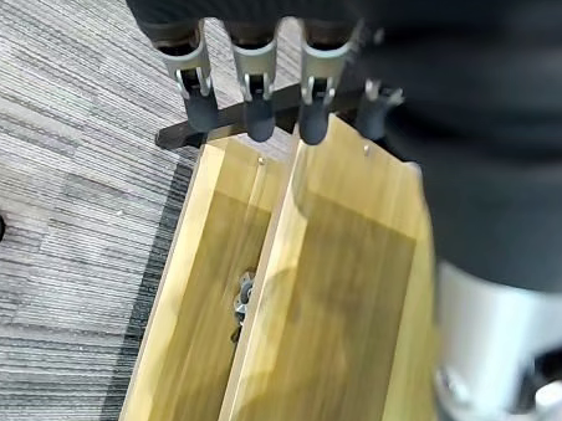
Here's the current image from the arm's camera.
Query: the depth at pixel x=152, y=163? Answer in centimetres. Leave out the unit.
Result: 55.9
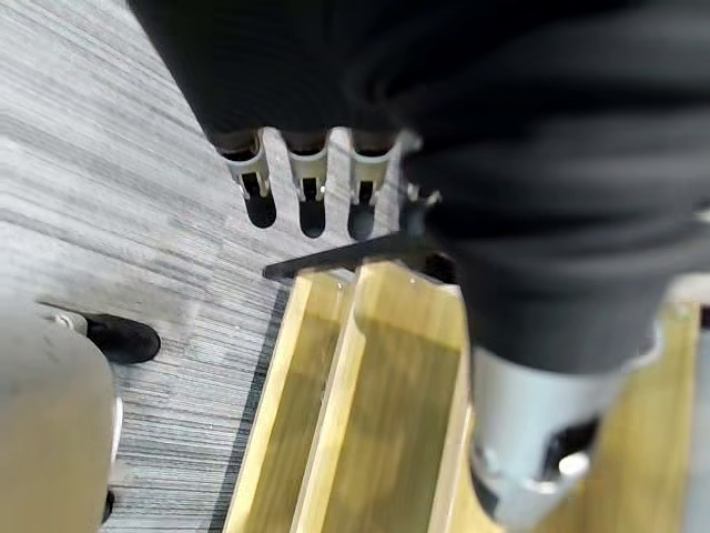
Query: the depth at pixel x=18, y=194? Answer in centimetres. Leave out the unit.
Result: 47.2
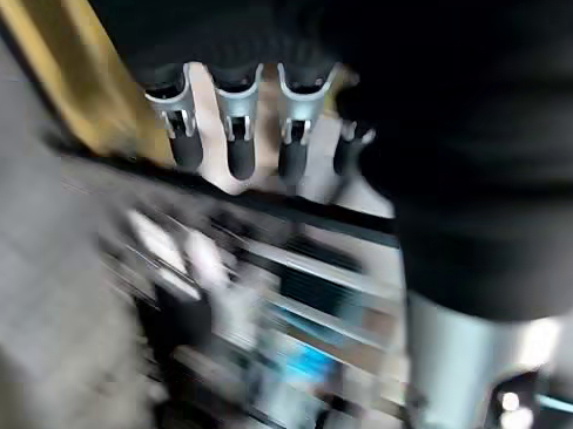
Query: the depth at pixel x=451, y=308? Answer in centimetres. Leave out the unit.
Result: 13.7
